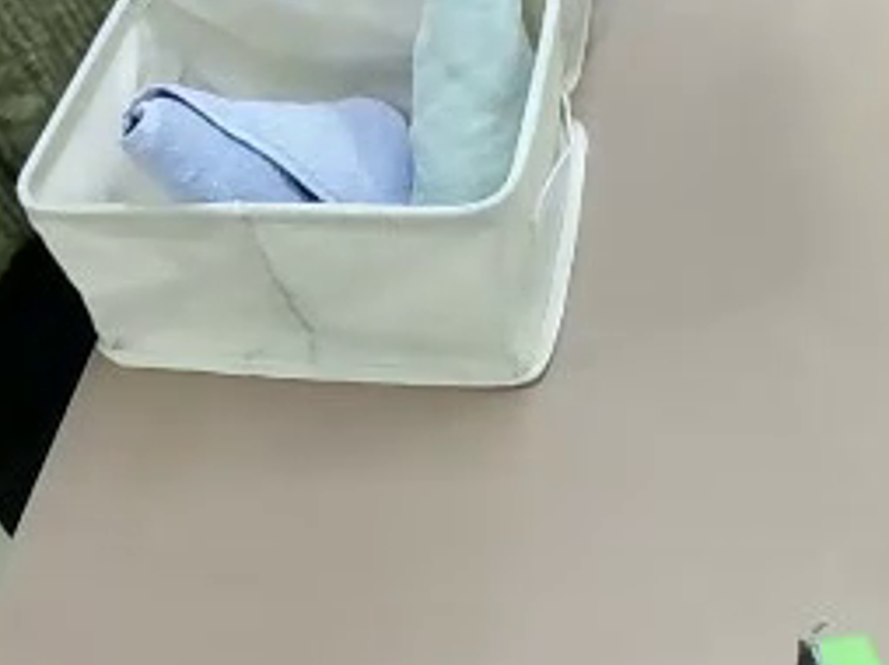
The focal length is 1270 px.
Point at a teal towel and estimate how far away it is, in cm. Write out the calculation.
Pixel: (470, 57)
Opposite edges: (419, 35), (527, 39)
Size in the image = √((527 - 419)² + (39 - 35)²) = 108 px
Actual size ≈ 6.0 cm
Distance from the camera = focal length · actual size / size in the image = 1270 · 6.0 / 108 = 70.6 cm
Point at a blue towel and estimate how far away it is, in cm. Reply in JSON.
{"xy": [215, 148], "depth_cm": 64.4}
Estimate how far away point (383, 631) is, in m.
0.623
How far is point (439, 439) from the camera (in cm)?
68.8
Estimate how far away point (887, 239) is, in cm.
69.8
